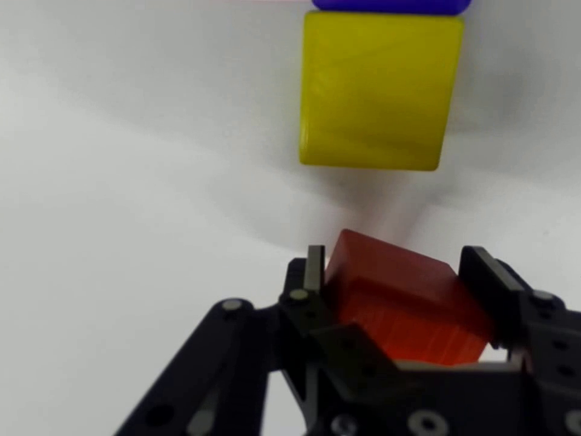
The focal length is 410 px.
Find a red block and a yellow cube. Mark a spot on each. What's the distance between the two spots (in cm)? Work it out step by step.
Red block: at (395, 289), depth ≈ 13.6 cm
Yellow cube: at (379, 56), depth ≈ 13.1 cm
Difference in the image plane ≈ 7.5 cm
Depth difference = 13.6 − 13.1 = 0.5 cm
Total distance = √(difference in the image plane² + depth difference²) = √(7.5² + 0.5²) = 7.5 cm
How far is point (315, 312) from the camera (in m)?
0.113
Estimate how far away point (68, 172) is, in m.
0.208
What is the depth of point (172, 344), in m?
0.253
